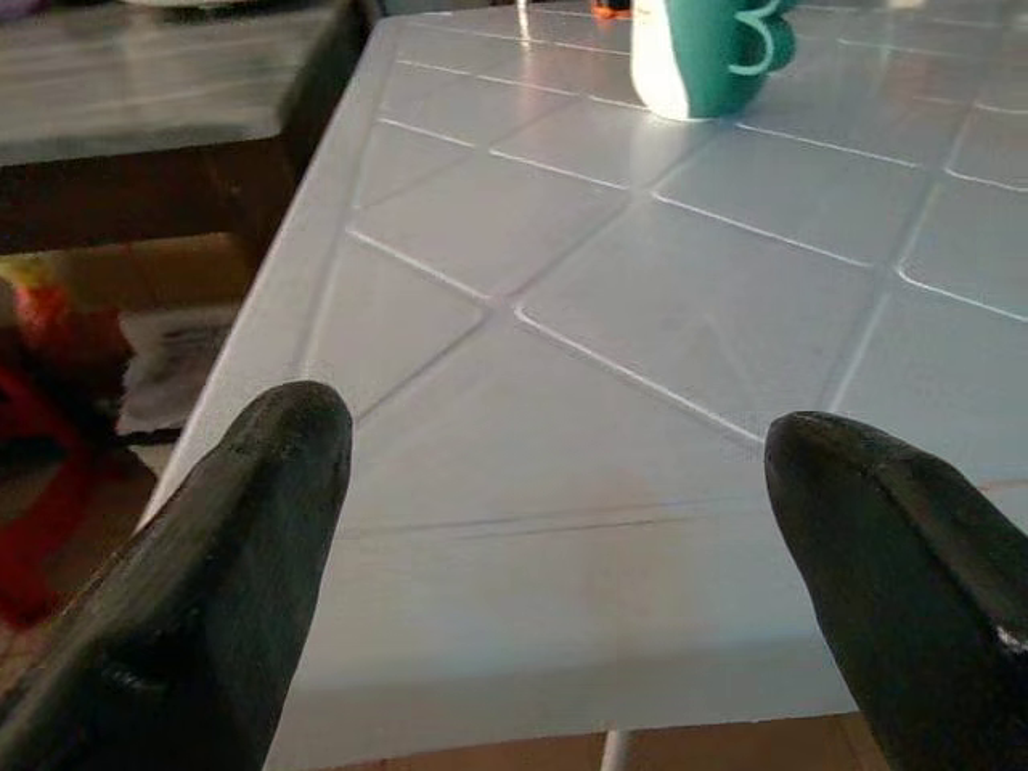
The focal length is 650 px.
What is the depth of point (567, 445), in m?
0.172
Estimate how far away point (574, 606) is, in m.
0.136
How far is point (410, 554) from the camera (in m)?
0.148
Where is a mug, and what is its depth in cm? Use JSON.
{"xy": [704, 55], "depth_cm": 32.4}
